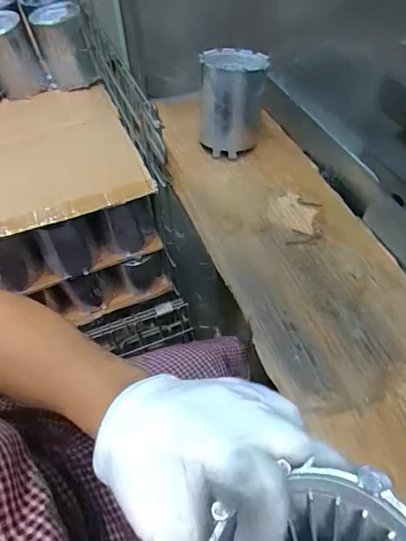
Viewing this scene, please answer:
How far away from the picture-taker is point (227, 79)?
1.623 feet

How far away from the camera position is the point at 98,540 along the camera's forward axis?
34.5 centimetres

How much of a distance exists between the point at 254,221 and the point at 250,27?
64.1 centimetres

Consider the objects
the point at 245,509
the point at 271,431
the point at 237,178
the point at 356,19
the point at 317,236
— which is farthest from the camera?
the point at 356,19

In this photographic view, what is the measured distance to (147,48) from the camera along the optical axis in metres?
0.890

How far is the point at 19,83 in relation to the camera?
0.742 meters

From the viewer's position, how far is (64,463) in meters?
0.416

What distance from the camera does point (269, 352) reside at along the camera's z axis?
401mm

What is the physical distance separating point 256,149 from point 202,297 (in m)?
0.880

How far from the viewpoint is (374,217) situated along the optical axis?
49.1cm

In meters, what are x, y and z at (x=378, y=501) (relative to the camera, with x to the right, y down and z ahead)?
(0.073, 0.096, 0.163)

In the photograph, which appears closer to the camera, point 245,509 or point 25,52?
point 245,509

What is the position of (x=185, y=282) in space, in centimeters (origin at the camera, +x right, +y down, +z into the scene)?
(-6.3, 4.3, 141.4)

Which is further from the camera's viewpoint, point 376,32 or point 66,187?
point 376,32

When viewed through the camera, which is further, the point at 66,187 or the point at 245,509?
the point at 66,187

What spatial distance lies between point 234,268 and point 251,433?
289mm

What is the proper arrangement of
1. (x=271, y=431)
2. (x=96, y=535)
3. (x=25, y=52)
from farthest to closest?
(x=25, y=52)
(x=96, y=535)
(x=271, y=431)

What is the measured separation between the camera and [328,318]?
430 millimetres

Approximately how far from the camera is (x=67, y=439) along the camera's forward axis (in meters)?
0.432

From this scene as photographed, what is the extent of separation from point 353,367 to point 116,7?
701mm

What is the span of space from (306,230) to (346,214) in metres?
0.061

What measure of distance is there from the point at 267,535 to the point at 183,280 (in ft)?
4.127

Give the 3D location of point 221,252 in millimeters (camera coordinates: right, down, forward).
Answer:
(23, -21, 475)
